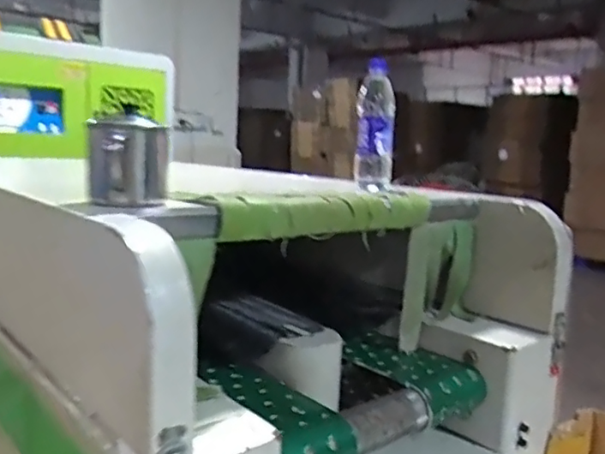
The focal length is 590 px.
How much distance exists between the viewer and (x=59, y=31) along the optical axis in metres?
2.268

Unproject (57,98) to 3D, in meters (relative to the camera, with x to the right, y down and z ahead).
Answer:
(-0.839, -0.439, 2.010)

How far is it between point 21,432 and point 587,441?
36.39 inches

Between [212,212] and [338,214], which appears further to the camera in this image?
[338,214]

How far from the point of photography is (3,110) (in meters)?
1.899

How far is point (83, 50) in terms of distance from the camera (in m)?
2.095

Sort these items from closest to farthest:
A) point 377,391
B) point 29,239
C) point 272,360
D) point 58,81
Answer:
point 272,360, point 377,391, point 29,239, point 58,81

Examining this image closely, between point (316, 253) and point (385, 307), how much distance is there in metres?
0.174

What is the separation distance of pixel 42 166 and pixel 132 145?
1.158 m

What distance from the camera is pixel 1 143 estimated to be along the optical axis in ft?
6.298

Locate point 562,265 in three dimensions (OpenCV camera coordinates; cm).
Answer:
(41.7, 6.3, 94.0)

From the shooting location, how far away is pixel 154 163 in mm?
654

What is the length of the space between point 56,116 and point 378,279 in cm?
129.6

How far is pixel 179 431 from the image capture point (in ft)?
1.602

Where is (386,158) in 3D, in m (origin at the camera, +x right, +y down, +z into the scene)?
(0.152, -0.123, 1.058)

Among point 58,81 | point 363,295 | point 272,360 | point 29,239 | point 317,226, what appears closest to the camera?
point 317,226

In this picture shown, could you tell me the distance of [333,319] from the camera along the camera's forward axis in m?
1.023

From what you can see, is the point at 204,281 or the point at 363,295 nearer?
the point at 204,281

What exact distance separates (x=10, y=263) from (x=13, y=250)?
36mm

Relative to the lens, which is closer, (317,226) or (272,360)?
(317,226)

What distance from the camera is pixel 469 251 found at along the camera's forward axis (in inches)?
40.01

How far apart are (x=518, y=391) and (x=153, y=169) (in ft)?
2.033

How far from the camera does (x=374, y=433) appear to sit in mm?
735
